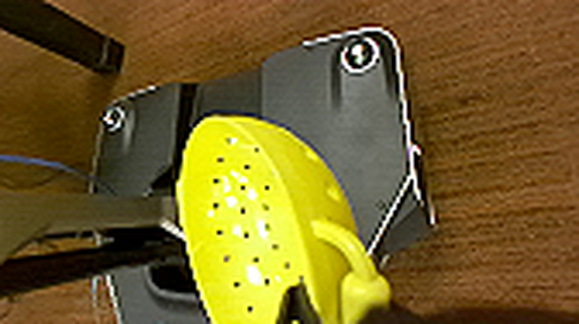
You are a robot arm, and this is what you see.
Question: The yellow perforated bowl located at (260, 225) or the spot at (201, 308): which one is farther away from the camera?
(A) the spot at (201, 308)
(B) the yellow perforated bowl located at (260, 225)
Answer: A

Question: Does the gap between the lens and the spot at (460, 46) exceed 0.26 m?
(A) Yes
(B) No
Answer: A

